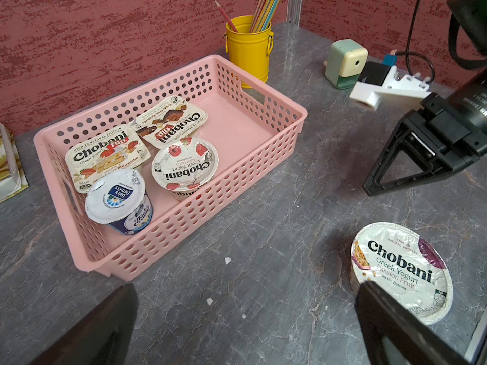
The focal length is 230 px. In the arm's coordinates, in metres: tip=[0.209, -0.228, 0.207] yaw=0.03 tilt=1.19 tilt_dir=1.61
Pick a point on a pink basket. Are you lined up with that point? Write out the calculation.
Pink basket: pixel (192, 226)
Where the gripper would land if lowered vertically: (251, 345)
Error right in the picture ≈ -0.078 m
Error up in the picture ≈ 0.120 m
Picture right, in the arm's axes = (cos(yaw), sin(yaw)) = (cos(0.03), sin(0.03)) = (1.000, 0.030)
Picture up, in the arm's axes = (-sin(yaw), cos(yaw)) = (-0.030, 1.000)
Move = error right × picture right + error up × picture up = -0.078 × (1.000, 0.030) + 0.120 × (-0.030, 1.000) = (-0.082, 0.118) m
Goal = tip + move = (0.209, -0.228) + (-0.082, 0.118) = (0.127, -0.110) m
Length of the move = √((-0.082)² + 0.118²) = 0.144 m
Lined up (within 0.02 m)? 0.144 ≥ 0.02, so no
